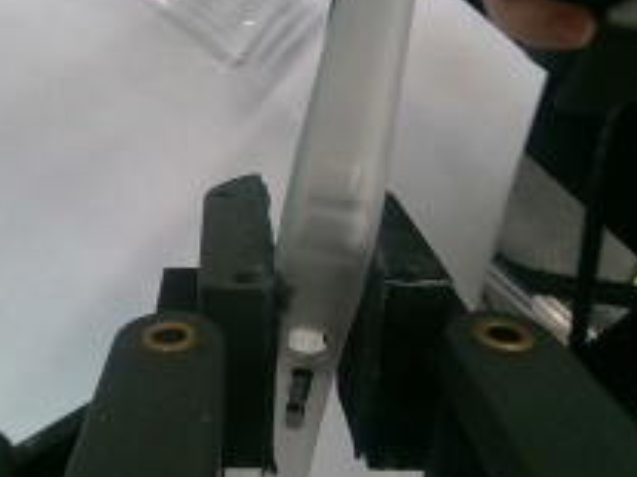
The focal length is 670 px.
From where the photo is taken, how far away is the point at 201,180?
29.5 cm

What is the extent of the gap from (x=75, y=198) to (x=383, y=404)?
0.660ft

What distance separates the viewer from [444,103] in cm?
43.3

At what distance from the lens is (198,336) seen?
2.90 inches

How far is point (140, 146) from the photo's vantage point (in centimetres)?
28.4

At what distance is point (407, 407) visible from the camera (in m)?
0.086

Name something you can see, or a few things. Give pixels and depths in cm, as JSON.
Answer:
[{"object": "case", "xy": [349, 146], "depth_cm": 8.6}]

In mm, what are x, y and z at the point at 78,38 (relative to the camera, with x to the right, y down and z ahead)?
(-110, -92, 293)

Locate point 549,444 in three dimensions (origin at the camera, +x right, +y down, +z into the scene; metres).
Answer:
(0.019, 0.017, 0.060)

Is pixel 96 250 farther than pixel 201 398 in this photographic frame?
Yes

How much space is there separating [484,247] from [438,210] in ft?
0.111

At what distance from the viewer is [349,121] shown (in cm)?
8.8

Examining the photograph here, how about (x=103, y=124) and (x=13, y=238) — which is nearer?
(x=13, y=238)

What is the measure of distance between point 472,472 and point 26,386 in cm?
17.8

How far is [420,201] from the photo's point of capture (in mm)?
374

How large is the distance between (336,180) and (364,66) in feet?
0.063

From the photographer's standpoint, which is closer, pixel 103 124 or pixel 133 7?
pixel 103 124

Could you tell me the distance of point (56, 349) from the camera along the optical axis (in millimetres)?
223
